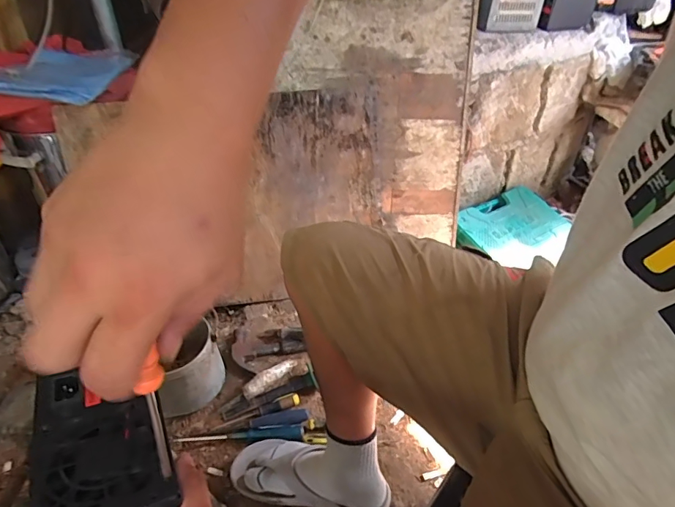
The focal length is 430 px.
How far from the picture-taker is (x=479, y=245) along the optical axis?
116.5 cm

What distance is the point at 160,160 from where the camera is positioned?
0.598 ft

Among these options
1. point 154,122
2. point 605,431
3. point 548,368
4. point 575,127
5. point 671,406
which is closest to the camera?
point 154,122

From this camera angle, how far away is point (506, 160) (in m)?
1.293

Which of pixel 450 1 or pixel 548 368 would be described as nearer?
pixel 548 368

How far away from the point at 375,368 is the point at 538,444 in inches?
7.35

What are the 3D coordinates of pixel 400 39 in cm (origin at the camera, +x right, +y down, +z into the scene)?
(14.0, -47.7, 96.8)

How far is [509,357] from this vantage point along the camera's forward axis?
40.6 cm

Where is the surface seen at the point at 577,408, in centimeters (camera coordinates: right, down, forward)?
(15.2, 9.8, 27.5)

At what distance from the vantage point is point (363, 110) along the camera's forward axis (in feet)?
3.304

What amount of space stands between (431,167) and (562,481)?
82.8cm

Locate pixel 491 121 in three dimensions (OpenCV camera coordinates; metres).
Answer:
(0.422, -0.360, 1.189)

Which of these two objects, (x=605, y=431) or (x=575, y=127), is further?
(x=575, y=127)

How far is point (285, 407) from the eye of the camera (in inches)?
34.03

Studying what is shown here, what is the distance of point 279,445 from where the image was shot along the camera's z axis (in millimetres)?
795

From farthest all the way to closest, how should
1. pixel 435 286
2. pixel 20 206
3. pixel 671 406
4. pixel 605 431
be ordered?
1. pixel 20 206
2. pixel 435 286
3. pixel 605 431
4. pixel 671 406

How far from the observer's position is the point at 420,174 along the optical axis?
1.059m

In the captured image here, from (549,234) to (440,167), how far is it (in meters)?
0.417

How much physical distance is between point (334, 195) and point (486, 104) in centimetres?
48.2

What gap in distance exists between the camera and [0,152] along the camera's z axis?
1008mm

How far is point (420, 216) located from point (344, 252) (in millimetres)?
647

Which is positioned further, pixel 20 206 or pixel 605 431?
pixel 20 206

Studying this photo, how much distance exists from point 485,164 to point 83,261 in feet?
4.109
